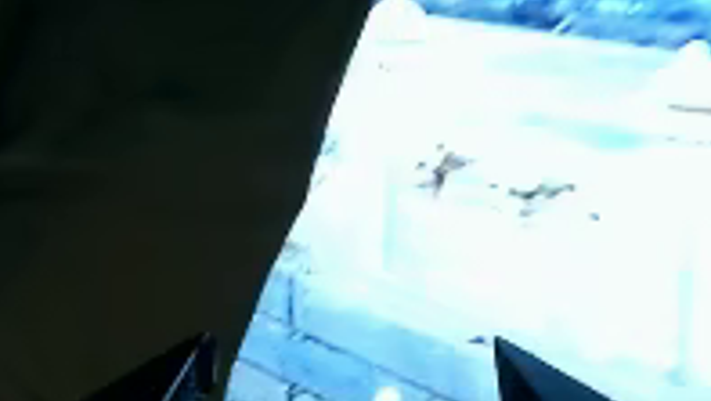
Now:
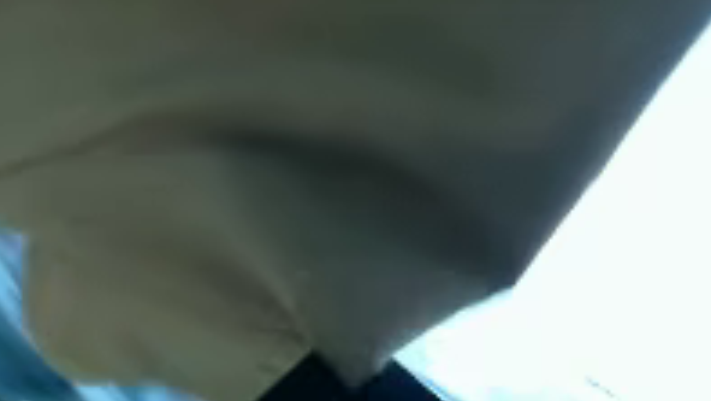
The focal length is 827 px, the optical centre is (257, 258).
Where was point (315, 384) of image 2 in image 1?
on the gripper
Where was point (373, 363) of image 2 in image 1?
on the gripper
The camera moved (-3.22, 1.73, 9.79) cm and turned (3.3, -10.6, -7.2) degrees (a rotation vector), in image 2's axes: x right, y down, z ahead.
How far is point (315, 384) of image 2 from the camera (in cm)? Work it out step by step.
Match in image 1: it moves with the camera, so can't triangulate
Depth by eye: about 13.8 cm
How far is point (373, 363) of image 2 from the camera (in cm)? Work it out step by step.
Match in image 1: it moves with the camera, so can't triangulate
Depth by eye: about 15.0 cm
